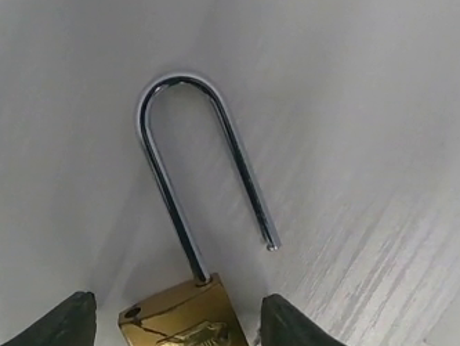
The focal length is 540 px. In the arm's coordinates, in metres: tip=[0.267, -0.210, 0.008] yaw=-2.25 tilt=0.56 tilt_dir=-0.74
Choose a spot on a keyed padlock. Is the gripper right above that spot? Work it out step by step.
Keyed padlock: pixel (183, 334)
Where the gripper would land: (174, 309)
Offset right in the picture ~ 0.002 m
Offset up in the picture ~ -0.002 m
Picture right, in the arm's axes = (cos(yaw), sin(yaw)) = (cos(-2.25), sin(-2.25)) = (-0.628, -0.778)
Picture up, in the arm's axes = (-sin(yaw), cos(yaw)) = (0.778, -0.628)
Move = offset right * picture right + offset up * picture up = 0.002 * (-0.628, -0.778) + (-0.002) * (0.778, -0.628) = (-0.003, 0.000) m
Goal = tip + move = (0.267, -0.210) + (-0.003, 0.000) = (0.264, -0.210) m
Distance to move = sqrt((-0.003)**2 + 0.000**2) = 0.003 m
Lined up (within 0.02 m)? 0.003 < 0.02, so yes
